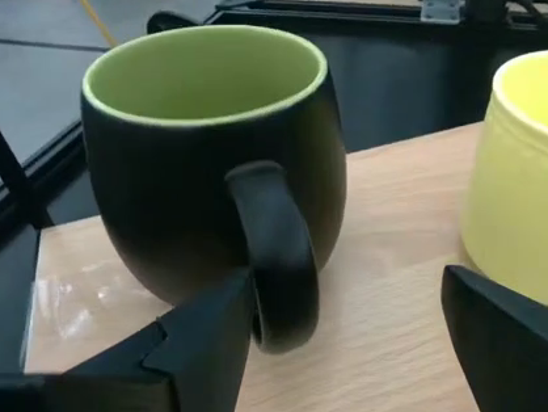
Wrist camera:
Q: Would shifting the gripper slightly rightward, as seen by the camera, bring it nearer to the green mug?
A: No
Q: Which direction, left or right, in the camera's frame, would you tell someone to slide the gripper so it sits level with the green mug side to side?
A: Left
